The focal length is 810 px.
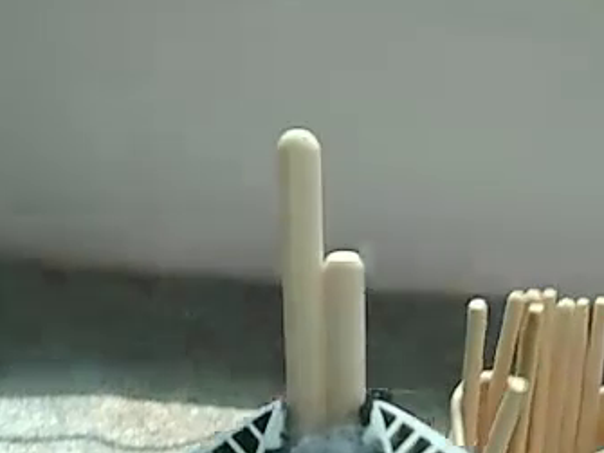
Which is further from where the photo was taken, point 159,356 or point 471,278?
point 471,278

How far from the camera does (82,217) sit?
0.52 m

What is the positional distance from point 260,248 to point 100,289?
0.11 meters

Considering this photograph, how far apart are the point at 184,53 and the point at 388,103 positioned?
0.373 feet

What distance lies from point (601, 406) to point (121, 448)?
257mm

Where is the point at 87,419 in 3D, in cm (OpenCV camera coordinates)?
(-11.7, 10.5, 44.0)

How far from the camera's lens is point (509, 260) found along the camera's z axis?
52.0 centimetres

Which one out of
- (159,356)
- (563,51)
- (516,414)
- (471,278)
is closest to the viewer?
(516,414)

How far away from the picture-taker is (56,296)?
20.33 inches

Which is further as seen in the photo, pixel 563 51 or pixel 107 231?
pixel 107 231

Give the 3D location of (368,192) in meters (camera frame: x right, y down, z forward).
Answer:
(0.040, -0.021, 0.496)

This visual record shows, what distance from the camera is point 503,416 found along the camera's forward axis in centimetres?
25.1

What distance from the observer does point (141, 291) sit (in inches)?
20.65

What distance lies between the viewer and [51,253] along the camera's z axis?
0.54 m

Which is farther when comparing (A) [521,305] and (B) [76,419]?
(B) [76,419]

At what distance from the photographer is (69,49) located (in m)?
0.45

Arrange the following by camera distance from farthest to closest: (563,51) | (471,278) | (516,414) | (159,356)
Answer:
(471,278)
(159,356)
(563,51)
(516,414)

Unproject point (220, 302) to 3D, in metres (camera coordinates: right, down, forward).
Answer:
(-0.052, 0.049, 0.522)

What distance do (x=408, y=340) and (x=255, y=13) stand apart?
213mm

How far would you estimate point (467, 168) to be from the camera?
1.579 ft

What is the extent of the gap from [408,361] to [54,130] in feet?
0.81

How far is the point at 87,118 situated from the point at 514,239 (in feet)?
0.88

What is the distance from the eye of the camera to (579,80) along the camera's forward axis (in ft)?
1.46
